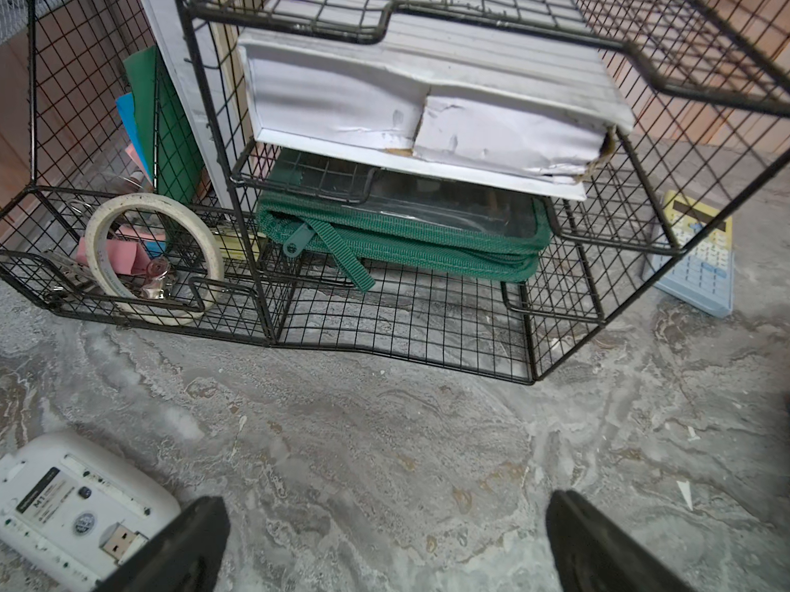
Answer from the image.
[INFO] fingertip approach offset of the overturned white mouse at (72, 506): 5.8 cm
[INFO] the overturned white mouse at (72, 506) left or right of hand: left
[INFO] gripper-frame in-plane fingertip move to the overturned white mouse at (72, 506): 17.2 cm to the left, then 8.5 cm down
